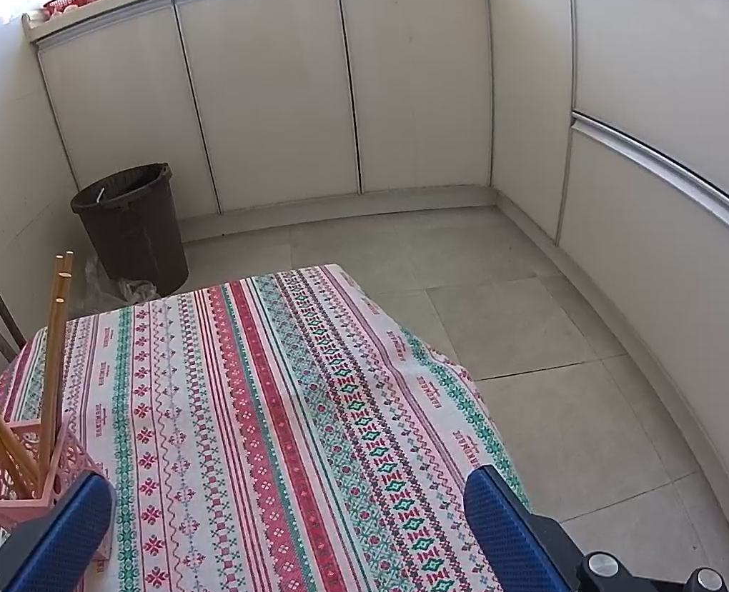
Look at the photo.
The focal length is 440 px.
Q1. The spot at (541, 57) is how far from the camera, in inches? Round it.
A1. 34 inches

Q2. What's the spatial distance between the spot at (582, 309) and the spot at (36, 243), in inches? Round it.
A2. 50 inches

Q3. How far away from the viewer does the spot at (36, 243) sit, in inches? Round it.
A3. 32 inches

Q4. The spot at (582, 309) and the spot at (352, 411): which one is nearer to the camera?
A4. the spot at (352, 411)

